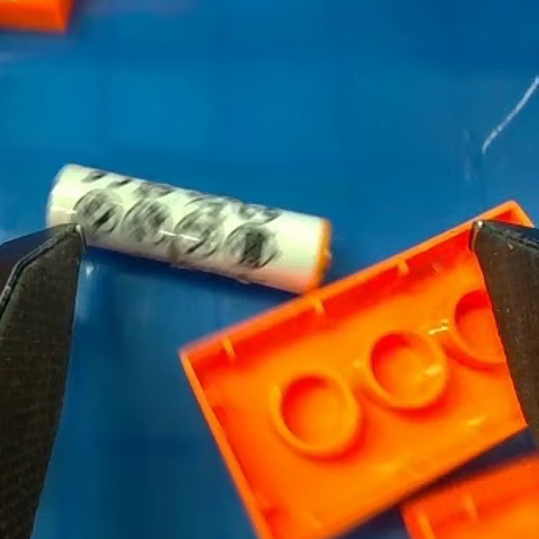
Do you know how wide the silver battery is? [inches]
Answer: 0.6 inches
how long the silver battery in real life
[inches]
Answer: 2.0 inches
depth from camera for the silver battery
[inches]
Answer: 4.3 inches
